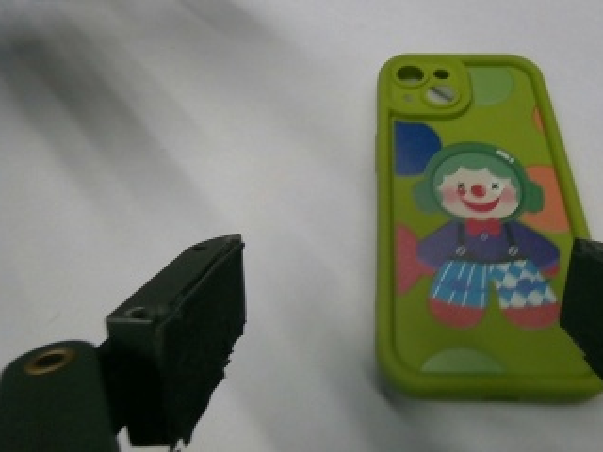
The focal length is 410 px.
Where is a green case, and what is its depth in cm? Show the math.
Position in the image: (481, 221)
Endpoints: (379, 227), (586, 227)
Size in pixels = 586 - 379 = 207 px
True size ~ 7.4 cm
Depth = focal length * true size / size in pixels = 410 * 7.4 / 207 = 14.7 cm
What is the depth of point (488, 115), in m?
0.18
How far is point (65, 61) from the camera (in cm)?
22.4
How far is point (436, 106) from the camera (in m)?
0.18
